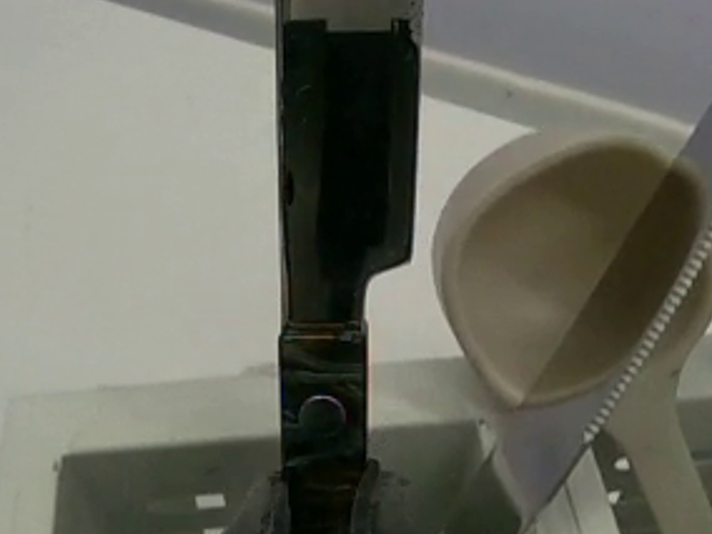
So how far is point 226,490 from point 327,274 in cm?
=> 7.5 cm.
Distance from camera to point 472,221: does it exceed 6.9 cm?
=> Yes.
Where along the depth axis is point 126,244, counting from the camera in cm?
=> 39.1 cm.
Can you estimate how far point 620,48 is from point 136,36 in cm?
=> 22.8 cm.
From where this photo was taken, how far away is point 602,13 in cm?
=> 45.3 cm.
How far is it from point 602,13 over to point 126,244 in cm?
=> 23.3 cm.
